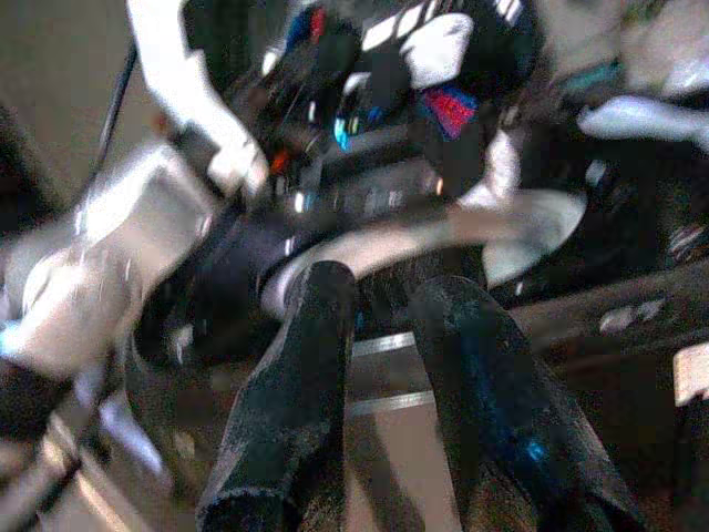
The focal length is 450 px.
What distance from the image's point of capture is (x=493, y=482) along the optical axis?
0.060 m

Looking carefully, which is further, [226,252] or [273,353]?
[226,252]

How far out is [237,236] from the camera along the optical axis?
0.606 m

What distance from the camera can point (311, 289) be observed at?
3.56 inches

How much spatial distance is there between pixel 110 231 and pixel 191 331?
30.9cm

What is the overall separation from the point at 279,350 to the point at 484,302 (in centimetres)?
3.7

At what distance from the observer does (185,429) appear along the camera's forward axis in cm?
40.2

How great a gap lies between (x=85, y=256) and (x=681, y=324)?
1.193 feet

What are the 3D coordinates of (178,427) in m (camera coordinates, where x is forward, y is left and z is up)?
(0.402, 0.156, -0.151)

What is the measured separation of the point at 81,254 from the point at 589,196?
0.481 m

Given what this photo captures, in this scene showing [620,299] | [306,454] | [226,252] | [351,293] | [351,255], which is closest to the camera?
[306,454]

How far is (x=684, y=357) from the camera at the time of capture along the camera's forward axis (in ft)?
1.028

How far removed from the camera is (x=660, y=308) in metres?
0.303

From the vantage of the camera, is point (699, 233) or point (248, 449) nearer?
point (248, 449)

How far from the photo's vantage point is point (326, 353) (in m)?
0.071

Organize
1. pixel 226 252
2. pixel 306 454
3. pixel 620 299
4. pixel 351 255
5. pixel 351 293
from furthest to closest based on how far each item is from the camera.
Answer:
pixel 351 255
pixel 226 252
pixel 620 299
pixel 351 293
pixel 306 454

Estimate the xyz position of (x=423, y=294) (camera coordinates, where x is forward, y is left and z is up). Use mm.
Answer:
(94, -15, -7)

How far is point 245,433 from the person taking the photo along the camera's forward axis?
5.9 cm

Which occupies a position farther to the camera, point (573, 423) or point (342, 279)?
point (342, 279)

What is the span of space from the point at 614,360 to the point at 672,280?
0.221ft

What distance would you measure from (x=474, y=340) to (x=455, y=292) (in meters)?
0.016

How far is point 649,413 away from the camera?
33.5 cm

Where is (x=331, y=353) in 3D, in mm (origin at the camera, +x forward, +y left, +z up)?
(72, 3, -15)
